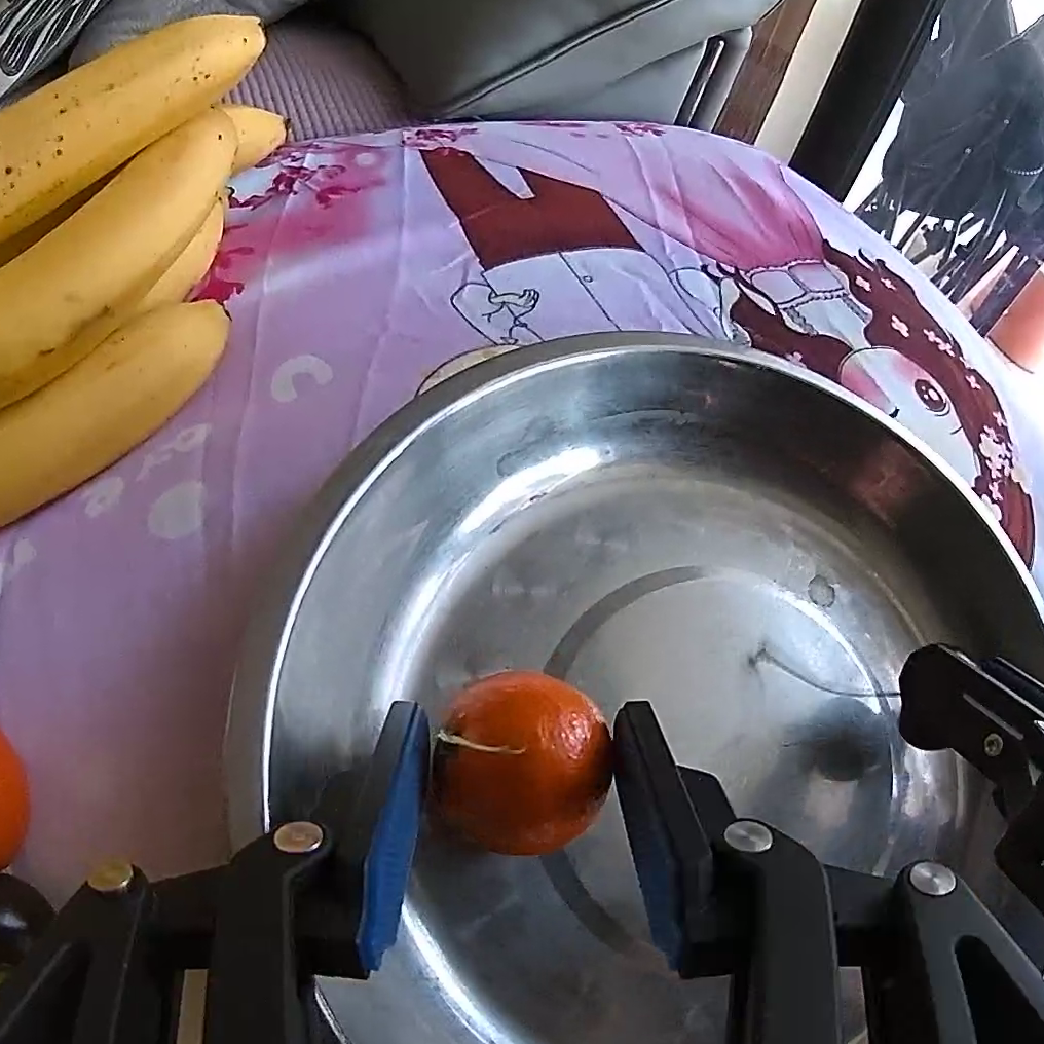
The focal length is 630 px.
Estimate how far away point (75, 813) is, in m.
0.12
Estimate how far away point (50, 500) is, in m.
0.15
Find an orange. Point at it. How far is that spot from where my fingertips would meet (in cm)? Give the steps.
Where the fingertips would meet: at (515, 723), depth ≈ 13.1 cm
Orange: at (522, 762), depth ≈ 10.3 cm
Forward = object depth − fingertip depth = 10.3 − 13.1 = -2.8 cm
Right of the fingertips ≈ 0.1 cm
Down from the fingertips ≈ 0.0 cm
Total distance = √(forward² + right² + down²) = √((-2.8)² + 0.1² + 0.0²) = 2.8 cm
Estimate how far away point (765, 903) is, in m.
0.06
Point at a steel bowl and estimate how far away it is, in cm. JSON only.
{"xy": [725, 429], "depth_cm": 18.8}
